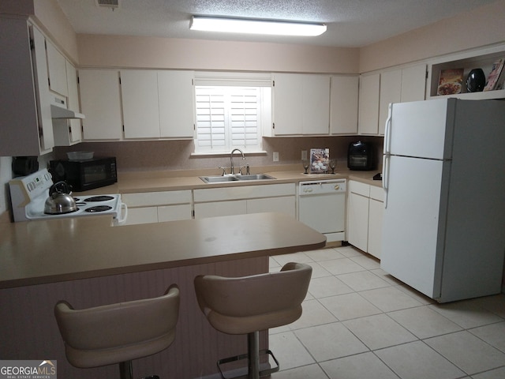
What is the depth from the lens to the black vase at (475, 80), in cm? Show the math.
Edge pixels: (476, 68), (476, 92)
True span parallel to the image plane ≈ 20.7 cm
Span in pixels = 92 − 68 = 24 px
Focal length ≈ 360 px
Depth = focal length × true span ÷ span in pixels = 360 × 20.7 ÷ 24 = 310.5 cm
